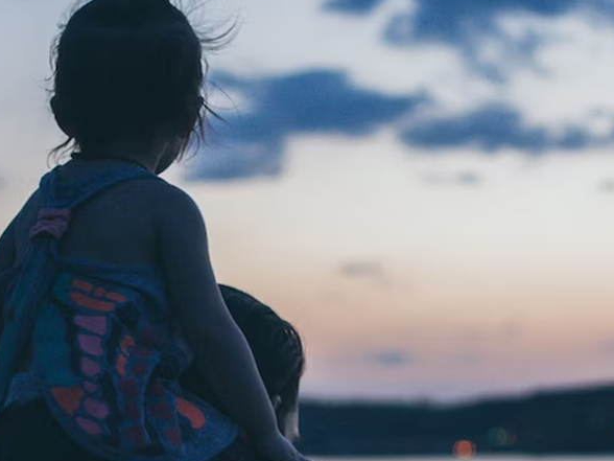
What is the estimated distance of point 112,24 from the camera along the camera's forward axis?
195cm

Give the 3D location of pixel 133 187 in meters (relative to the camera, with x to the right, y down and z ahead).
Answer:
(-0.21, -0.05, 1.90)

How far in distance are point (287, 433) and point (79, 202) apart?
404 millimetres

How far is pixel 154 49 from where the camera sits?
1939mm

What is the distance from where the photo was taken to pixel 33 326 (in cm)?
181

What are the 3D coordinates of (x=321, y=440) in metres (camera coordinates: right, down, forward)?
(0.02, 0.35, 2.54)

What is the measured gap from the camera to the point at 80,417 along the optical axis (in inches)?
67.5

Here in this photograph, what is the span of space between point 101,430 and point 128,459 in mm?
44

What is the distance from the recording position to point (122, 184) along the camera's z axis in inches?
75.0

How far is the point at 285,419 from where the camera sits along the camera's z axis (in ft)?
6.54

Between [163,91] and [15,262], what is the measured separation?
0.29 metres

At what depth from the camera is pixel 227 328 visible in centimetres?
184

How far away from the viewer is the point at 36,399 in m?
1.76

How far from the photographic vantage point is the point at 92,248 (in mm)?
1858

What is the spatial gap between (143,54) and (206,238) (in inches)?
9.8

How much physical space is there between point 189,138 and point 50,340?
0.37 m

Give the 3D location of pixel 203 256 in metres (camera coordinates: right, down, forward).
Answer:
(-0.12, 0.03, 1.86)

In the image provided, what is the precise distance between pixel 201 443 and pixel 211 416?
4 centimetres
